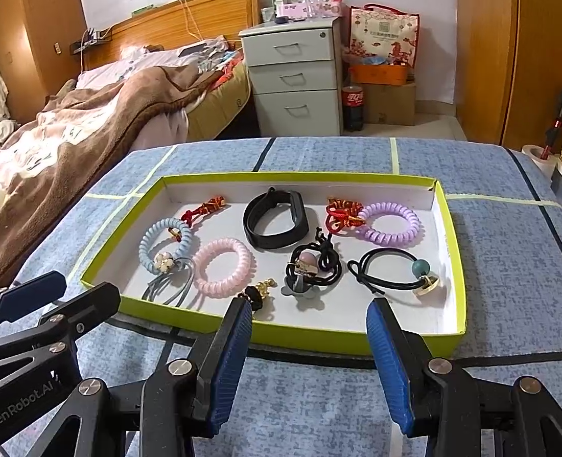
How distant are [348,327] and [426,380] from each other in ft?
0.407

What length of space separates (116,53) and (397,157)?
7.269 ft

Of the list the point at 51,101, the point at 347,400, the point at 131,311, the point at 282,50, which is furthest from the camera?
the point at 51,101

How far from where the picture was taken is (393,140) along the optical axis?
36.0 cm

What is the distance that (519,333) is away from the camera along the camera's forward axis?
0.512 feet

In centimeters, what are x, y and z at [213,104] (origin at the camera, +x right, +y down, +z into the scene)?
(-26.1, -46.8, 111.3)

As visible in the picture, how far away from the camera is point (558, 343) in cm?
13.9

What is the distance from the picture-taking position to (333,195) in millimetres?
281

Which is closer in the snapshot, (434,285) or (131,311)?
(434,285)

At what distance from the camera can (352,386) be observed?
16.2cm

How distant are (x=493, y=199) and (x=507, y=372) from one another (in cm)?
17.8

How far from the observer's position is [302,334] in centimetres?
16.7

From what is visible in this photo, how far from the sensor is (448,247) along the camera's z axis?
0.645 ft

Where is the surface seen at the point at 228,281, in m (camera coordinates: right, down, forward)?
(-0.039, 0.039, 0.227)

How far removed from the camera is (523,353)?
5.68 inches

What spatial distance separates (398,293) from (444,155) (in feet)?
0.672

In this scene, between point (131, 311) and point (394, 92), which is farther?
point (394, 92)

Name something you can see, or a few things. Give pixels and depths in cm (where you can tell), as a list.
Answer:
- shallow green-rimmed box (454, 243): 18.9 cm
- purple coil tie (390, 222)
